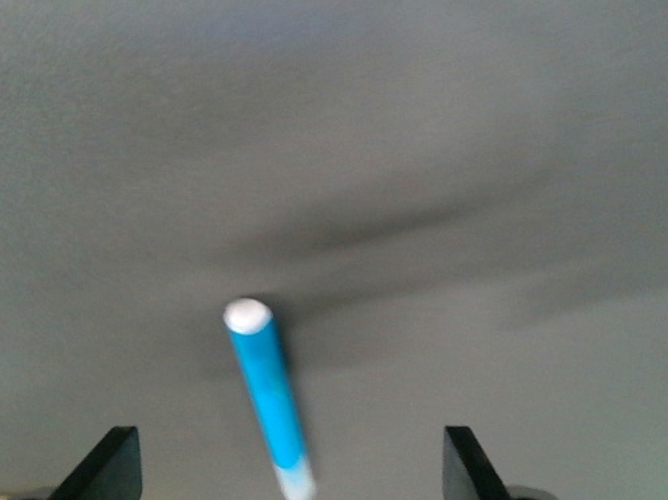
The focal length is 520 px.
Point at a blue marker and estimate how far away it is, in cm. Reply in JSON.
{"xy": [251, 324], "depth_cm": 18.5}
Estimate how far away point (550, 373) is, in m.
0.223
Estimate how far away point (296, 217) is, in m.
0.170
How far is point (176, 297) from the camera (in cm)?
19.0
